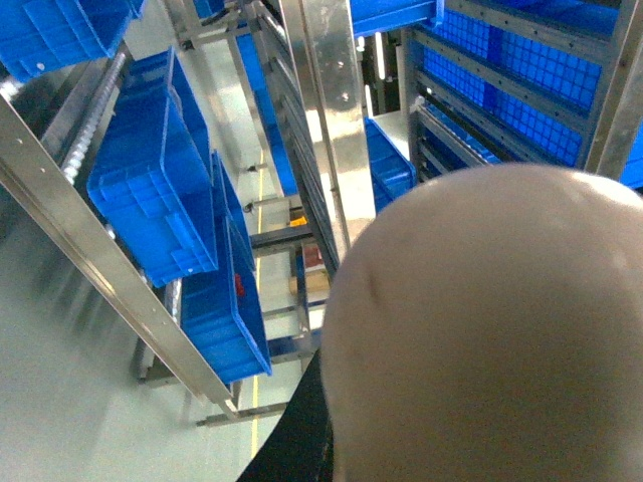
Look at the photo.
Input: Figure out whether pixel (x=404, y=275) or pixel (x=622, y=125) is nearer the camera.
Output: Pixel (x=404, y=275)
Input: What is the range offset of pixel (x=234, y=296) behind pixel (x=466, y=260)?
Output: Around 1136 millimetres
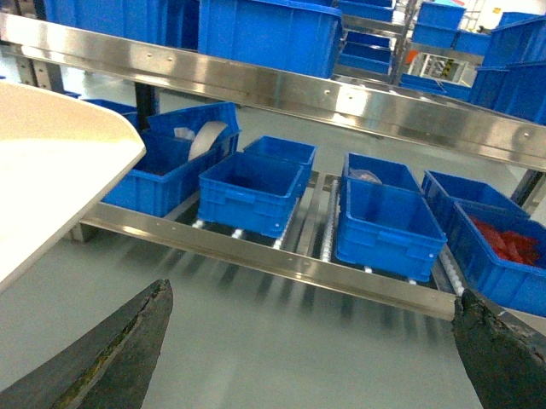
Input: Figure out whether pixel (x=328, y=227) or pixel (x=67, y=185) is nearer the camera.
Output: Pixel (x=67, y=185)
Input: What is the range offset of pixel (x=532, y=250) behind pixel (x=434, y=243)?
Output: Around 268 millimetres
